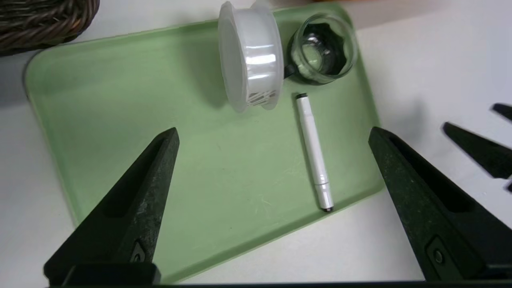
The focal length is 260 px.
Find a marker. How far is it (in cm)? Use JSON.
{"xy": [314, 152], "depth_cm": 33.0}
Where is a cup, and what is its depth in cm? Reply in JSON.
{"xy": [322, 54], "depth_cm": 33.9}
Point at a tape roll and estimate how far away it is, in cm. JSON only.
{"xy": [249, 56], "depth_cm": 21.8}
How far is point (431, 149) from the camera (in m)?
0.41
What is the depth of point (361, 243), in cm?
36.0
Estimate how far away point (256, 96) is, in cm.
24.1
